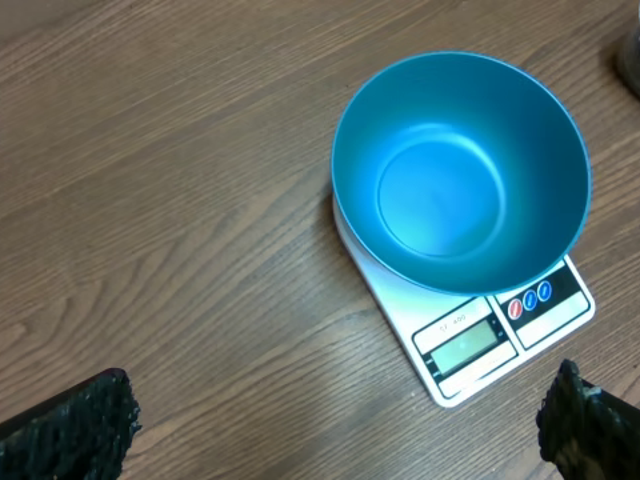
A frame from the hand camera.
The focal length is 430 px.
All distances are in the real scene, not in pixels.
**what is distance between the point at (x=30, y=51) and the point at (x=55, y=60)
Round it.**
1 inch

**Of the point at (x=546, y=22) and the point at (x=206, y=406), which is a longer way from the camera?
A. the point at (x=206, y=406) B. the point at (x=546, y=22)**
B

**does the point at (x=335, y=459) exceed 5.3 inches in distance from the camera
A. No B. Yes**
B

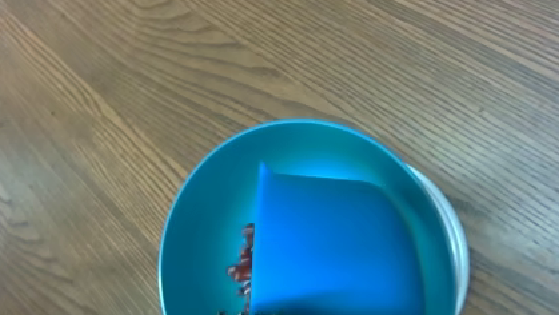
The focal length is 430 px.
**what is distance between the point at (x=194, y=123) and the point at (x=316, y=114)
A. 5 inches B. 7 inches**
A

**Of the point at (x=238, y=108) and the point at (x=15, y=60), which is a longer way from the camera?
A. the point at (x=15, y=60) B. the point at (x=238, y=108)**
A

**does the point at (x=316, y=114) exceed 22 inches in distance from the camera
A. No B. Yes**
A

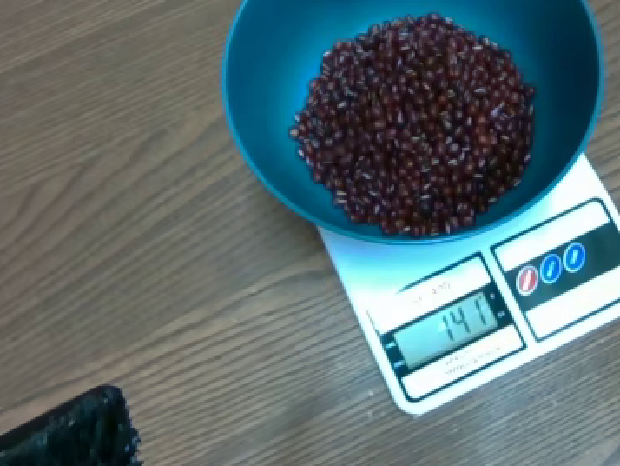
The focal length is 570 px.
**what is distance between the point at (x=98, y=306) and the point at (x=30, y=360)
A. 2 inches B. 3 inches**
A

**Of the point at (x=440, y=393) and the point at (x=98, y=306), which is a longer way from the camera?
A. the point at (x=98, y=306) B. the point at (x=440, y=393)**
A

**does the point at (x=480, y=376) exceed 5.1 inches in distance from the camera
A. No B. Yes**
B

